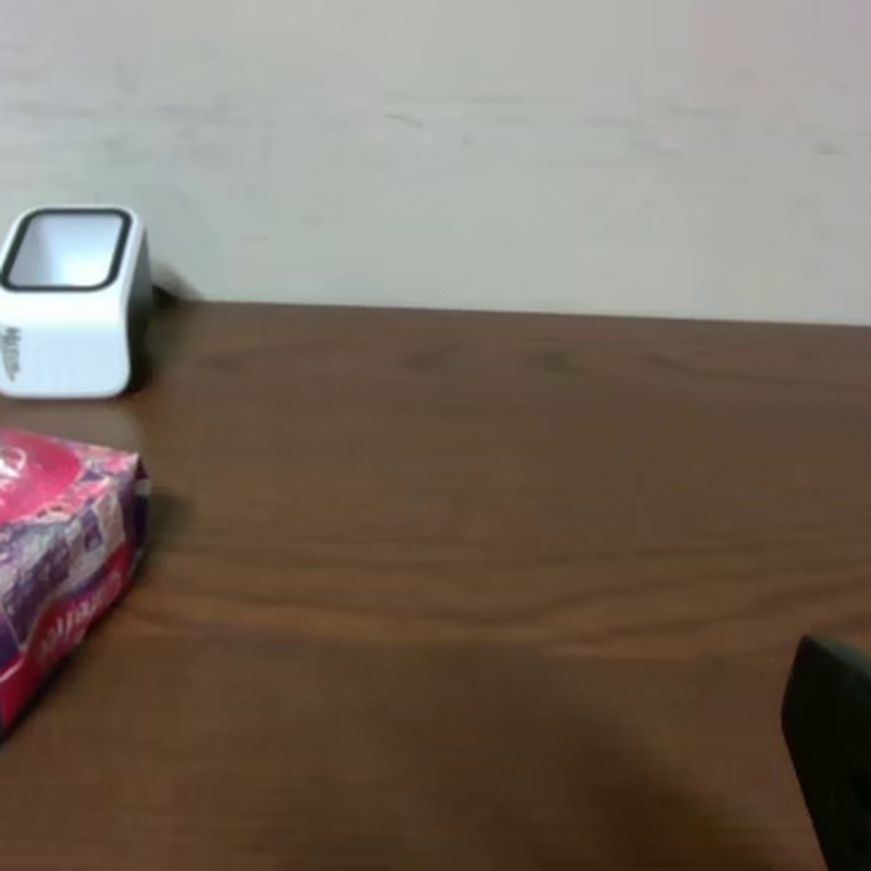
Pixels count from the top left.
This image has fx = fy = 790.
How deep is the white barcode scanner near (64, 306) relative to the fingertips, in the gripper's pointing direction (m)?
0.37 m
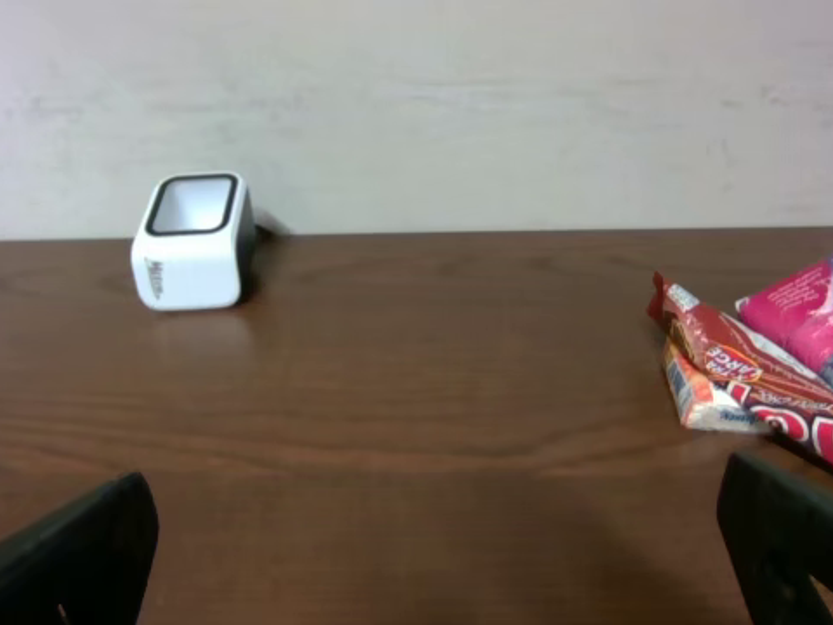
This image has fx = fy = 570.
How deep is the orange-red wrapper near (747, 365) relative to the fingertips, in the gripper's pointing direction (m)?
0.22 m
